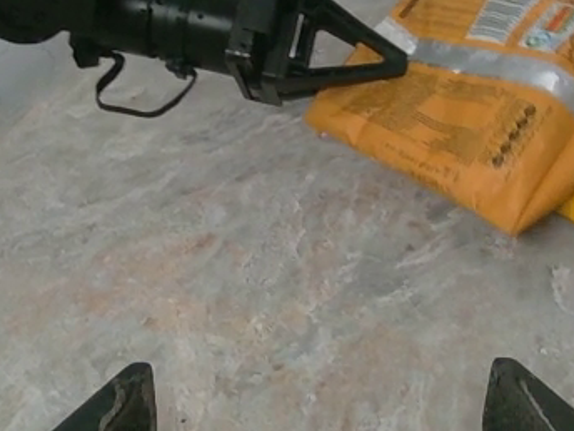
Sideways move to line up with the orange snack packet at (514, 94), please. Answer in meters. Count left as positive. -0.103
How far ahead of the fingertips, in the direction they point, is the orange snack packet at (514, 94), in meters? 0.253
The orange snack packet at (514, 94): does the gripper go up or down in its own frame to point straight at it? down
